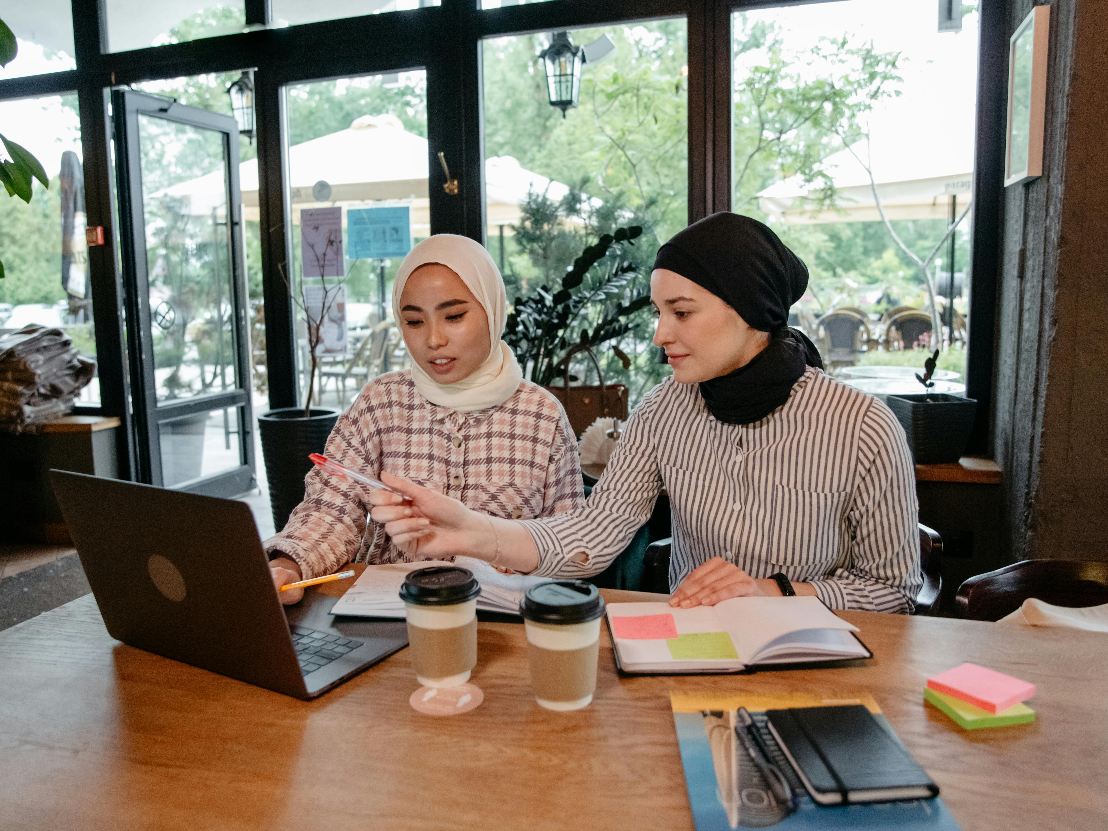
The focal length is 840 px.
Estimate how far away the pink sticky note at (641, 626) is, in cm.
113.9
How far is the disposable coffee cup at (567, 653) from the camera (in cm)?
90.8
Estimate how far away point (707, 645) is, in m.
1.077
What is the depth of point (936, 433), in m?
2.895
